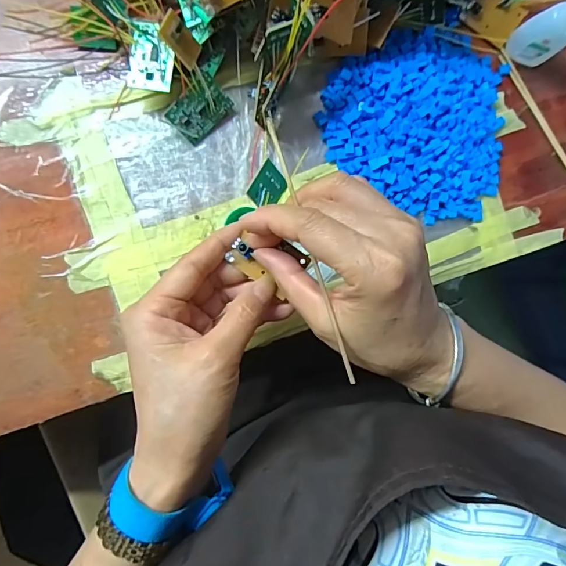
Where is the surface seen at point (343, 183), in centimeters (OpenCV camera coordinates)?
(3.1, -5.1, 22.0)

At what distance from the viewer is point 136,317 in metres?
0.219

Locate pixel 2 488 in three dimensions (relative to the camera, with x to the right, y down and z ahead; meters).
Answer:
(-0.385, 0.281, 0.589)

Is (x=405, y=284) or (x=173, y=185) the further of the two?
(x=173, y=185)

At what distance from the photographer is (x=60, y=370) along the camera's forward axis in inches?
12.05

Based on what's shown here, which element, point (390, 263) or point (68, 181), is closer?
point (390, 263)

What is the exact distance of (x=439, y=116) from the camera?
319mm

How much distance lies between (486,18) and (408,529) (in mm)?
379

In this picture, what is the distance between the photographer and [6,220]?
0.303m

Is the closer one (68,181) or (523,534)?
(523,534)

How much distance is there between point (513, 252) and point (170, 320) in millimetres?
283

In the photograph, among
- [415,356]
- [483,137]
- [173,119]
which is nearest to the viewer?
[415,356]

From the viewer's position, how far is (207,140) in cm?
31.9

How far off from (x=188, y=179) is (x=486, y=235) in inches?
9.52

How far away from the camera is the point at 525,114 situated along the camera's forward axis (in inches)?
13.99

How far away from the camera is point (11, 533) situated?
0.589 metres

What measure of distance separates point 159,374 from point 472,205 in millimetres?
273

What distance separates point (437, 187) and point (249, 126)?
0.498 ft

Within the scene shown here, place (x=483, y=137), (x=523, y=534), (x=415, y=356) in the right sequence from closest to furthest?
1. (x=523, y=534)
2. (x=415, y=356)
3. (x=483, y=137)

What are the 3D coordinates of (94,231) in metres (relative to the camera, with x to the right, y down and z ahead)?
(-0.136, -0.038, 0.310)

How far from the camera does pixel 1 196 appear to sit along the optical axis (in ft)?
0.995

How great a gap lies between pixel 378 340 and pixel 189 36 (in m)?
0.228

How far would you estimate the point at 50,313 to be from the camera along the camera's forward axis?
306 mm
